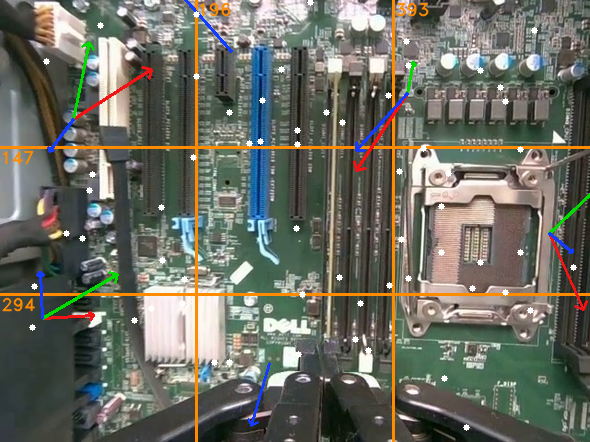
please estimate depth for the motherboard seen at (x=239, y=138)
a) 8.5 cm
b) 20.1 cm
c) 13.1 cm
b
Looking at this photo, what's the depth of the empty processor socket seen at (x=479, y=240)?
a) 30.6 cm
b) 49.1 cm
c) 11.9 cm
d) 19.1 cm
d
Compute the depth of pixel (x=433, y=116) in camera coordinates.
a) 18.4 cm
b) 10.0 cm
a
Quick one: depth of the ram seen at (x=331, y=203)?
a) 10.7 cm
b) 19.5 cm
b
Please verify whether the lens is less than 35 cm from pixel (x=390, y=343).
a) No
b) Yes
b
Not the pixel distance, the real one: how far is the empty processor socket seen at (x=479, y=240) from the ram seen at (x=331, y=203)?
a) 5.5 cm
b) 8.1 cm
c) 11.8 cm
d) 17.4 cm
b
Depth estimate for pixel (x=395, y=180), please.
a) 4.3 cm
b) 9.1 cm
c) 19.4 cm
c
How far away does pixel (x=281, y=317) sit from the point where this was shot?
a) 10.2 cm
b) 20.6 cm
b
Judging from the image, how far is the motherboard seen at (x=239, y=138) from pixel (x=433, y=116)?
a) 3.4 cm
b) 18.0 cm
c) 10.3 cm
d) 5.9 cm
c
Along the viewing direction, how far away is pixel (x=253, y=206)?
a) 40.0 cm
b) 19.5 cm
b
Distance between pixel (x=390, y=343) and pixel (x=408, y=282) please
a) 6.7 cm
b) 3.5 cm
b
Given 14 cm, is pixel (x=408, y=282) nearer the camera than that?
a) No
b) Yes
a
